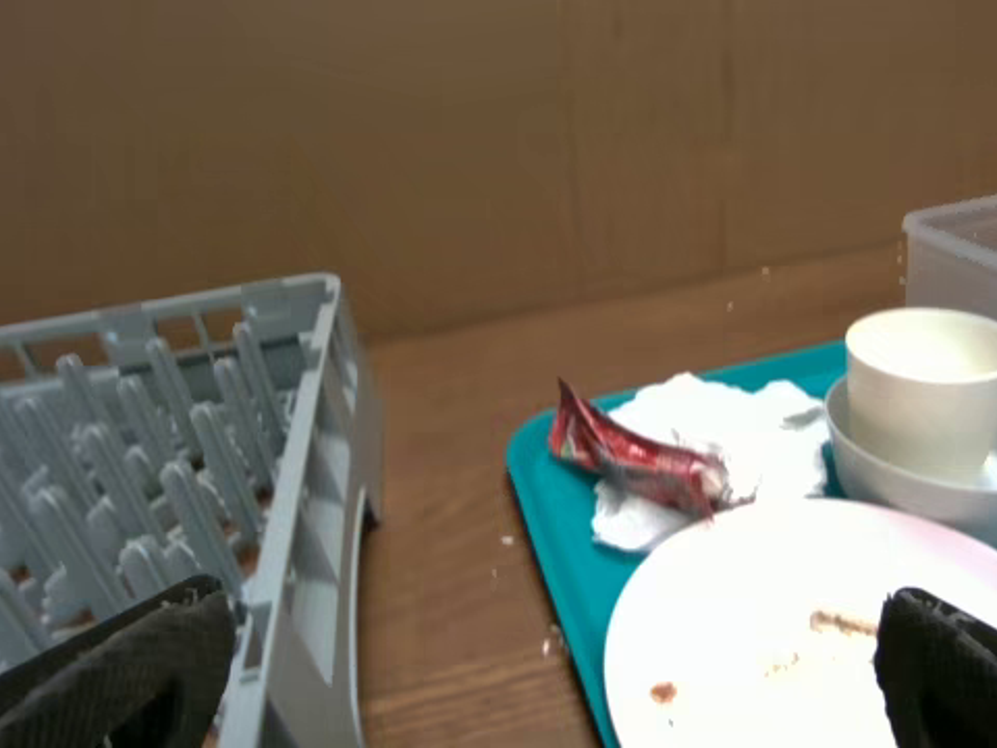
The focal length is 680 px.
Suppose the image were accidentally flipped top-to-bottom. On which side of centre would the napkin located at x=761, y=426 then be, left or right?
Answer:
right
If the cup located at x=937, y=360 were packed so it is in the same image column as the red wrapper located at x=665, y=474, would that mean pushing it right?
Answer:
no
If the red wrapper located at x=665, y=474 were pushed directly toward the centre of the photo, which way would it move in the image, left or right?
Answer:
left
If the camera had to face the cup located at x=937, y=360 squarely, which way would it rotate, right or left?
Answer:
right
